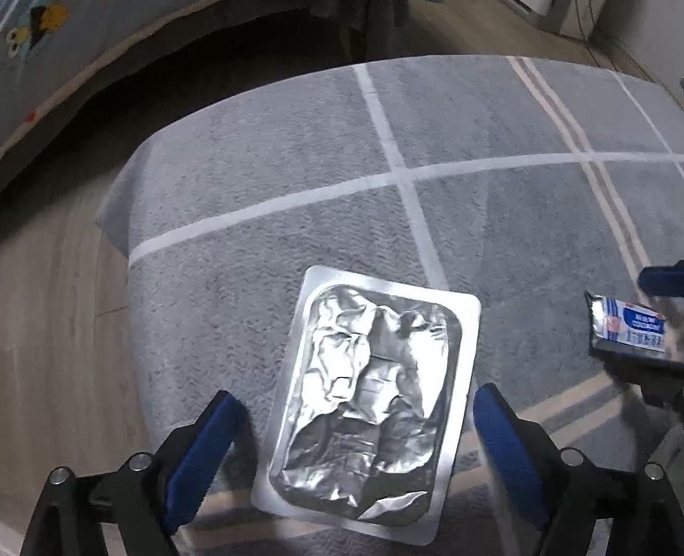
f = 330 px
| pixel (494, 255) depth from viewpoint | 13.1 centimetres |
| pixel (265, 457) depth (from camera) | 10.8 centimetres |
| distant one of pixel (356, 272), pixel (482, 402) | pixel (356, 272) |
| lens-to-pixel (307, 305) distance | 12.8 centimetres |
| direct distance pixel (494, 255)–pixel (307, 305) | 8.2 centimetres |
